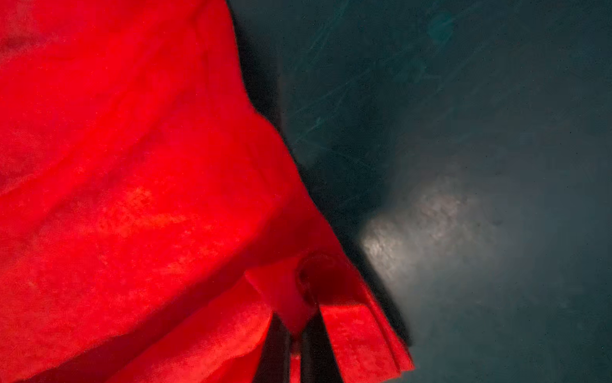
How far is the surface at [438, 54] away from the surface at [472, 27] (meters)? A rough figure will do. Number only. 0.01
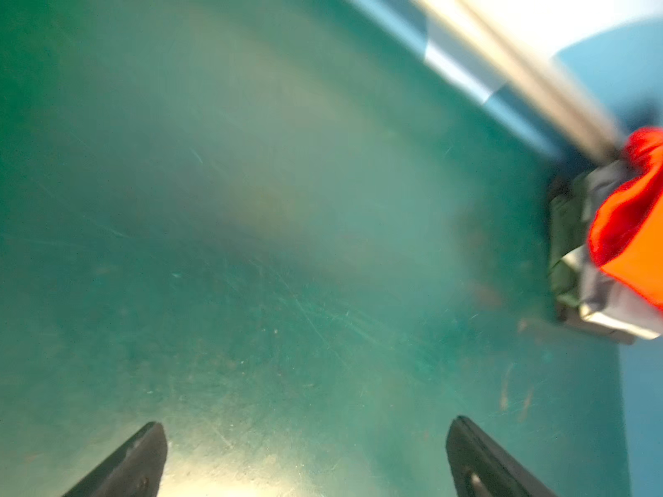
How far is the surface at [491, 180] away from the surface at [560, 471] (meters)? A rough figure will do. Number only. 0.37
